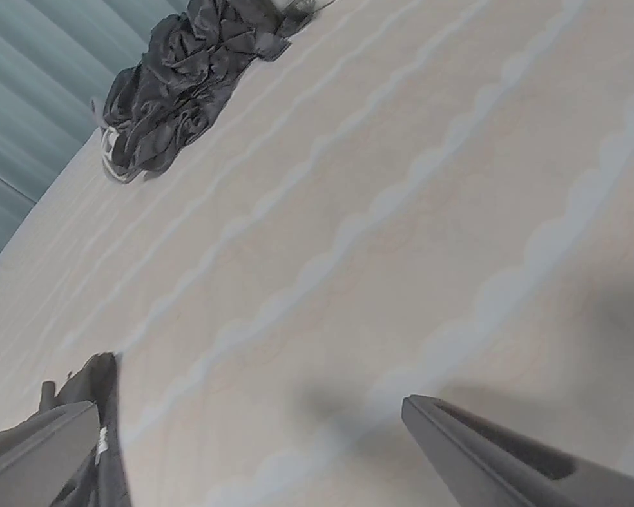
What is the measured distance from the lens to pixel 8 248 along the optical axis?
1.03 m

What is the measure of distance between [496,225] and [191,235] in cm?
21.9

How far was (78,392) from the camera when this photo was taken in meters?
0.20

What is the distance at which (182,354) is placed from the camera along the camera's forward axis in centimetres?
19.6

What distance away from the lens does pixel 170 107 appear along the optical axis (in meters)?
0.37

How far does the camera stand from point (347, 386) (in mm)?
139

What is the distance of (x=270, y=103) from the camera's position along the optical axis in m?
0.32

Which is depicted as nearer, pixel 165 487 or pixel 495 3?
pixel 165 487

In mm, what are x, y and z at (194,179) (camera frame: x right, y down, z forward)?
(-121, -75, 315)

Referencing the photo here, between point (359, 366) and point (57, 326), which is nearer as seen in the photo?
point (359, 366)

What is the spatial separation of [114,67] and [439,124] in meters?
1.58

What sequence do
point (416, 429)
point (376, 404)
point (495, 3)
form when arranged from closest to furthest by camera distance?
point (416, 429), point (376, 404), point (495, 3)

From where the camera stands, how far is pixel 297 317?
170mm

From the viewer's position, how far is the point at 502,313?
123 mm

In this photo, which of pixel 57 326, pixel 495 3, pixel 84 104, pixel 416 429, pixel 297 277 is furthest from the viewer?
pixel 84 104

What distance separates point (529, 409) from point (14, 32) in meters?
1.81

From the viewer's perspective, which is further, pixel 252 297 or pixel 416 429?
pixel 252 297

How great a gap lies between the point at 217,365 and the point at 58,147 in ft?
5.54

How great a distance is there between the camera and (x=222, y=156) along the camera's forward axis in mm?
308

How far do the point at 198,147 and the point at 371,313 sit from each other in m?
0.30

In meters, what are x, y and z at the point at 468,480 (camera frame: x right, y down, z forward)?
(0.037, 0.051, 0.068)

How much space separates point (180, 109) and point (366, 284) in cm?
34.8

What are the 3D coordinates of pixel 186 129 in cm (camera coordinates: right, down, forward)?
(-15.6, -15.4, 37.2)
